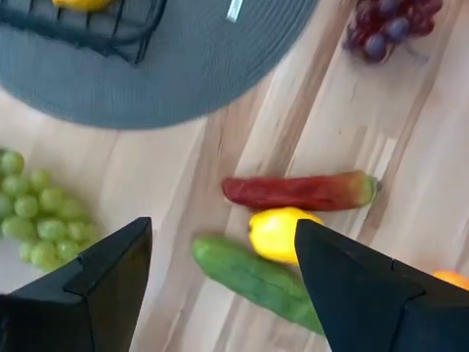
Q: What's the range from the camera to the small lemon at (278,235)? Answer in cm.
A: 25.5 centimeters.
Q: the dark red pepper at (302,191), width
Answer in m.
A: 0.027 meters.
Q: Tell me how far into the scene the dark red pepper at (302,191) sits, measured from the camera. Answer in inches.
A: 10.4 inches.
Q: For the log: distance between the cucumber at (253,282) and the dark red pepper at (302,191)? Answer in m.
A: 0.086 meters.
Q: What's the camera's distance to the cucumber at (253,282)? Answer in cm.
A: 26.4 centimeters.
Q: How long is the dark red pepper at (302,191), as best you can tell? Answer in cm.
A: 12.9 centimeters.
